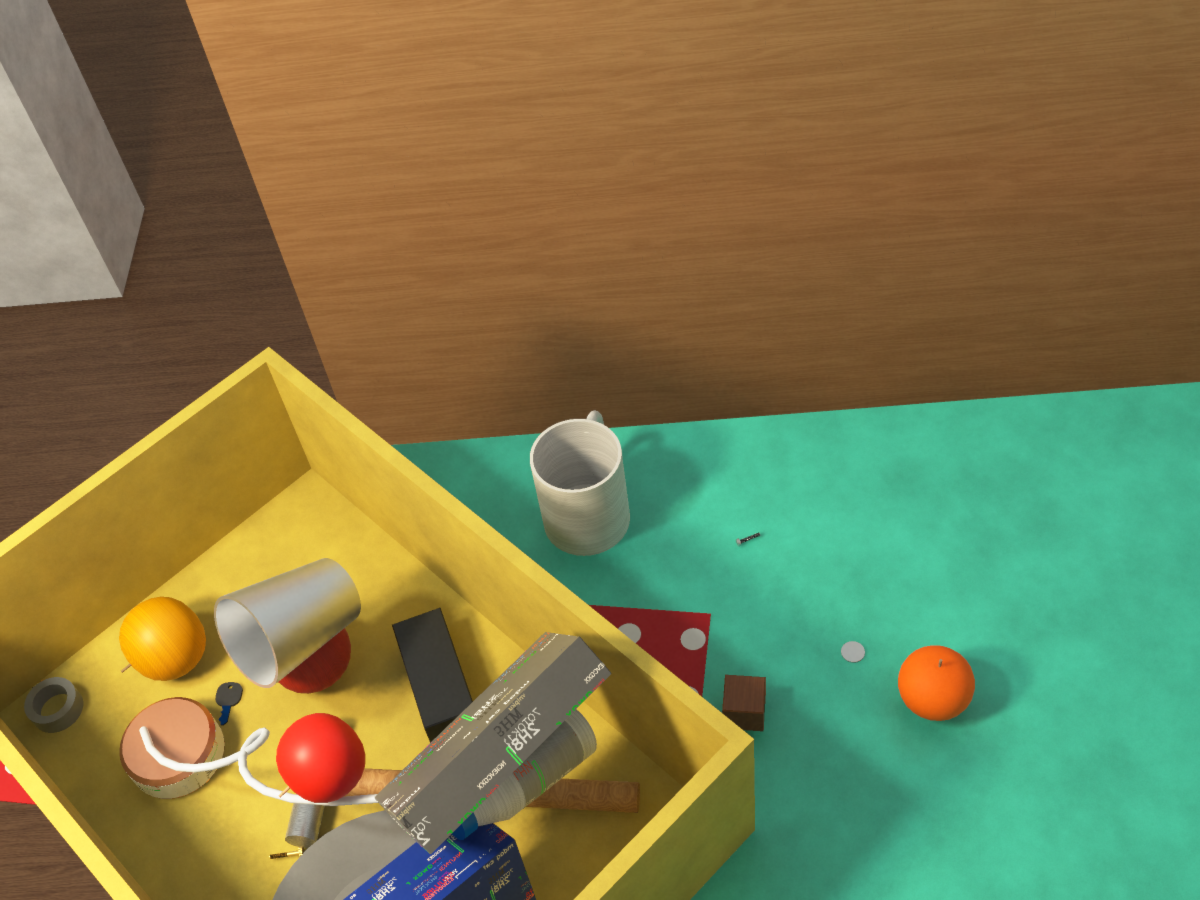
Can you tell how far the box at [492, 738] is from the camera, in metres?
Roughly 1.02 m.

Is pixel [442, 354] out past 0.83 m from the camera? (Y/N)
Y.

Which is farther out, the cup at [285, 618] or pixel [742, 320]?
Pixel [742, 320].

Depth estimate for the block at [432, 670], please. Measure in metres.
Roughly 1.25 m.

